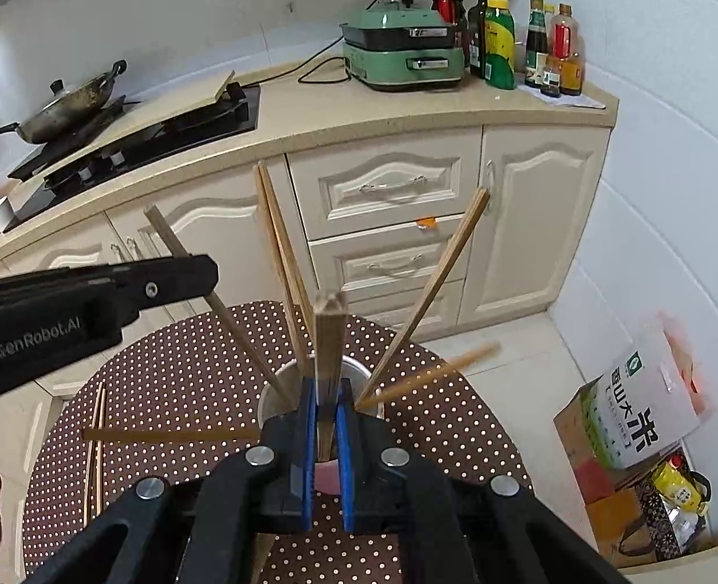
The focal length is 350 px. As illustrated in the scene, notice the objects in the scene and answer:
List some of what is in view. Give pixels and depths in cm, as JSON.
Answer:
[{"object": "green cooker", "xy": [402, 56], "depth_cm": 61.5}, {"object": "round table stand cream cabinets", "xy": [382, 191], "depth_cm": 70.7}, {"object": "white cup", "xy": [274, 394], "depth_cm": 21.8}, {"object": "brown dotted tablecloth", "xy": [187, 363], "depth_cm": 36.5}]

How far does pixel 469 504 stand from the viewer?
0.066 metres

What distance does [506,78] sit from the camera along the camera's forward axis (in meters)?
0.685

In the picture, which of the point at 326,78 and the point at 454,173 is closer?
the point at 454,173

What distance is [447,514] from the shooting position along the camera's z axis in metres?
0.059

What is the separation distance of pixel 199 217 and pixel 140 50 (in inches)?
28.00

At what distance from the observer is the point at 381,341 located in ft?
1.204

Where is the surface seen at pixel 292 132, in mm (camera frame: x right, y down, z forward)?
(-113, -286, 579)

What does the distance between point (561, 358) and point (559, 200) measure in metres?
0.575

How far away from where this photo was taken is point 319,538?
235 millimetres

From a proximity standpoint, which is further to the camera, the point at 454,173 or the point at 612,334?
the point at 612,334

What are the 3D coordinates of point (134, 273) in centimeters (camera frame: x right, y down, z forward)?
(-7.7, -0.7, 10.3)

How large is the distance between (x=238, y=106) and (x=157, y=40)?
0.460m

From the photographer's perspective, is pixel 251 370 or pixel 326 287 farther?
pixel 326 287

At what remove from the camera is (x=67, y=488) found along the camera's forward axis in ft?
0.815

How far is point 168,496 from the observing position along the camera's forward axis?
5.7 centimetres

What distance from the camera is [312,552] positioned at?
22.7cm

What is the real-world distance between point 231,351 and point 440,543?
0.358 meters
